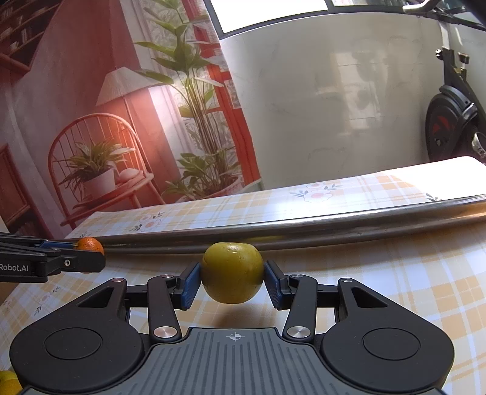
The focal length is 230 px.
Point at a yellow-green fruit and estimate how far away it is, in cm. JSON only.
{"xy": [232, 273], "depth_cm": 12.6}
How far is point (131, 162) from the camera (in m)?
0.84
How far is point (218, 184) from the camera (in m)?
1.05
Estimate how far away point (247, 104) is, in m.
1.14
